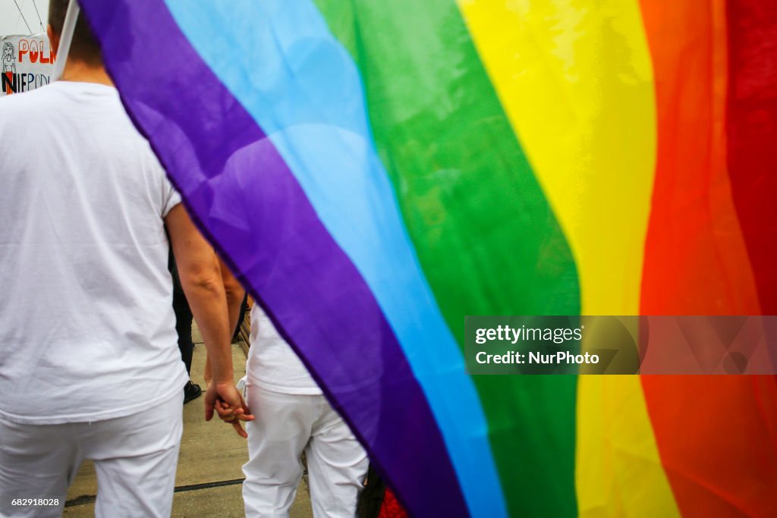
Q: How far away does the white t-shirt at x=275, y=359 sit from the point where this was shot in feet? Number only.
A: 8.4
Q: please estimate depth for the spot at pixel x=146, y=214
(Unit: feet) Number only.
A: 7.1
Q: What's the camera's distance to the spot at pixel x=254, y=52 in feet? Number only.
A: 5.4
Q: The white t-shirt at x=275, y=359 is how far from the spot at pixel x=479, y=412 in feet? Number only.
A: 3.0
Q: Tell me the distance from the camera to the spot at pixel x=479, y=412. (Unit: feet) Number only.
A: 5.6
Q: Is the spot at pixel x=357, y=302 at less than 7 ft from the camera?
A: yep
